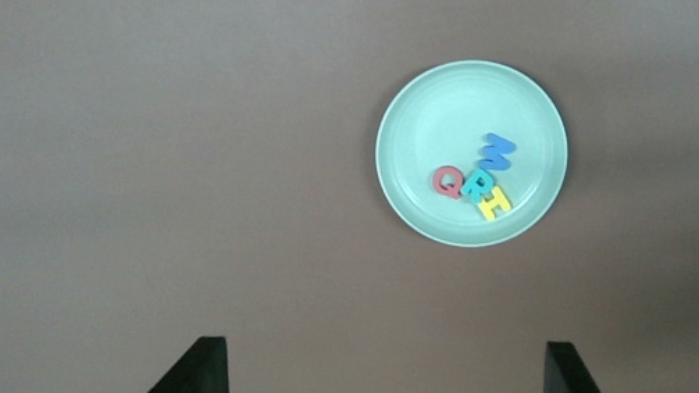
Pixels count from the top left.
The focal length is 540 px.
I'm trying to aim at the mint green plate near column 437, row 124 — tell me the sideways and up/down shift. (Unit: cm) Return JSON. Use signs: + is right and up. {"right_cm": 2.6, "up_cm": 7.0}
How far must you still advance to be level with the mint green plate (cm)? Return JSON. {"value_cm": 42.2}
